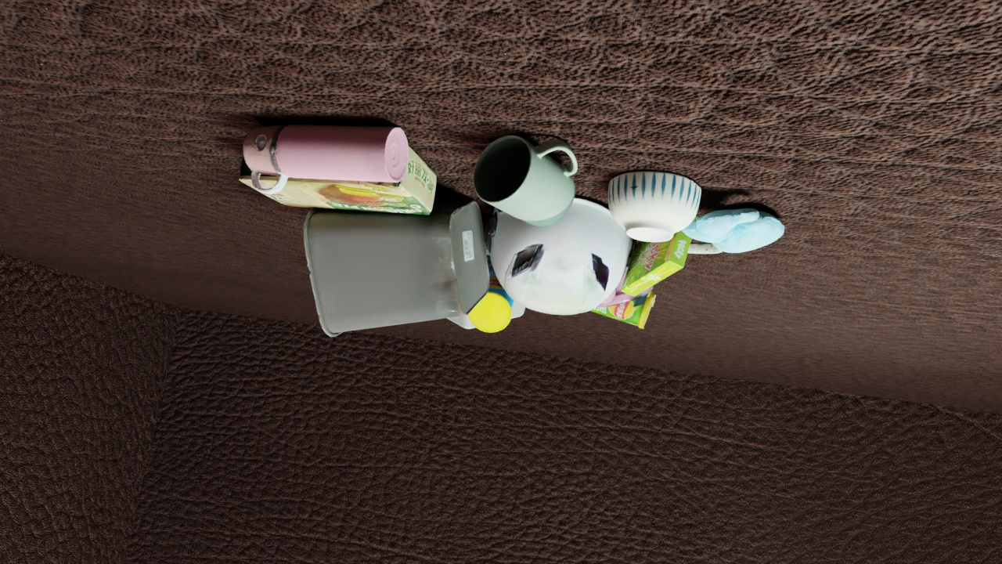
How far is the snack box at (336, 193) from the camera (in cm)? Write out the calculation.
Opposite edges: (256, 190), (433, 202)
True size ≈ 23.8 cm
Size in pixels = √((433 - 256)² + (202 - 190)²) = 177 px
Focal length ≈ 720 px
Distance from the camera = focal length × true size / size in pixels = 720 × 23.8 / 177 = 96.8 cm
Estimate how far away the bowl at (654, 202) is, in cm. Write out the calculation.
Opposite edges: (607, 205), (699, 205)
True size ≈ 11.6 cm
Size in pixels = 699 - 607 = 92 px
Distance from the camera = focal length × true size / size in pixels = 720 × 11.6 / 92 = 90.8 cm
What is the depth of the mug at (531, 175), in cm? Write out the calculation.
Opposite edges: (473, 172), (577, 171)
True size ≈ 12.2 cm
Size in pixels = √((577 - 473)² + (172 - 171)²) = 104 px
Distance from the camera = focal length × true size / size in pixels = 720 × 12.2 / 104 = 84.5 cm
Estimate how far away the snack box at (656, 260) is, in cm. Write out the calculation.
Opposite edges: (623, 283), (691, 241)
True size ≈ 11.7 cm
Size in pixels = √((691 - 623)² + (283 - 241)²) = 80 px
Distance from the camera = focal length × true size / size in pixels = 720 × 11.7 / 80 = 105.3 cm
